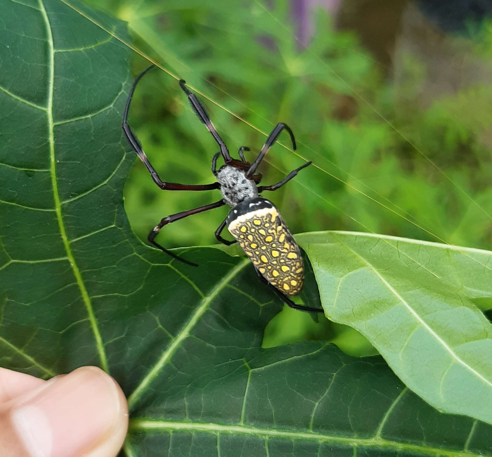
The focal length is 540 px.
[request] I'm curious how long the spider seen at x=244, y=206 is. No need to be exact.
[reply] Somewhere around 6 cm.
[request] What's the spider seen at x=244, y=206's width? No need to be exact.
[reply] roughly 3 cm
